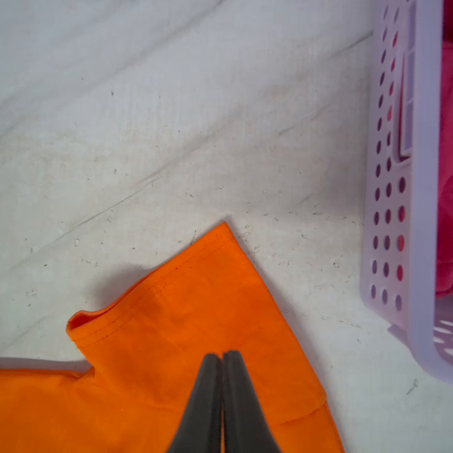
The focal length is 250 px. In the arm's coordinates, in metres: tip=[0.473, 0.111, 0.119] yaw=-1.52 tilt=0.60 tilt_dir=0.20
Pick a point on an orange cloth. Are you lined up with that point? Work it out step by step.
Orange cloth: pixel (202, 307)
Where the gripper would land if lowered straight down: (235, 311)
Gap right in the picture ≈ -0.025 m
Gap up in the picture ≈ 0.002 m
Picture right, in the arm's axes = (cos(yaw), sin(yaw)) = (cos(-1.52), sin(-1.52)) = (0.051, -0.999)
Picture up, in the arm's axes = (-sin(yaw), cos(yaw)) = (0.999, 0.051)
Move = gap right × picture right + gap up × picture up = -0.025 × (0.051, -0.999) + 0.002 × (0.999, 0.051) = (0.001, 0.025) m
New position = tip + move = (0.473, 0.111) + (0.001, 0.025) = (0.474, 0.136) m
Length of the move = √(0.001² + 0.025²) = 0.025 m
Lined up (within 0.02 m)? 0.025 ≥ 0.02, so no
